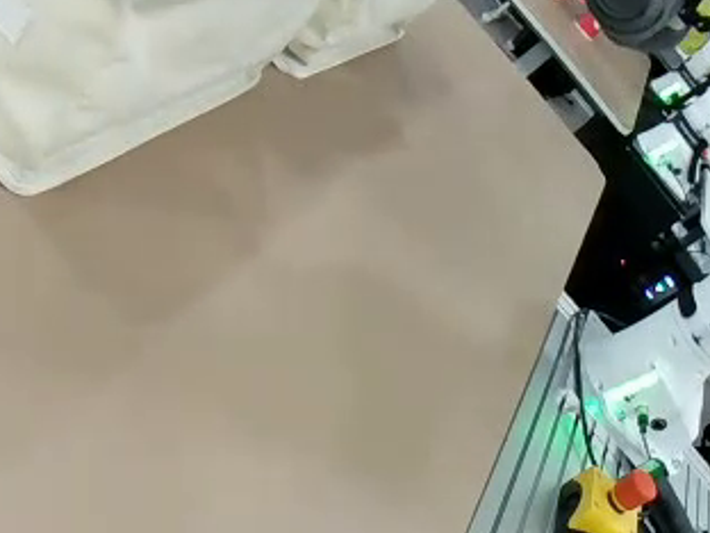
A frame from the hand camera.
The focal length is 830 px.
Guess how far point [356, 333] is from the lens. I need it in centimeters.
53.8 centimeters
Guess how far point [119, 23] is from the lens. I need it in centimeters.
35.5 centimeters
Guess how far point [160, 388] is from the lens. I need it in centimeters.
40.3 centimeters
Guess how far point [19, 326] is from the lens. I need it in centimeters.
36.7 centimeters
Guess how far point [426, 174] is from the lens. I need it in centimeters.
74.3 centimeters
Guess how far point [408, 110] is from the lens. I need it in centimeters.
80.3 centimeters
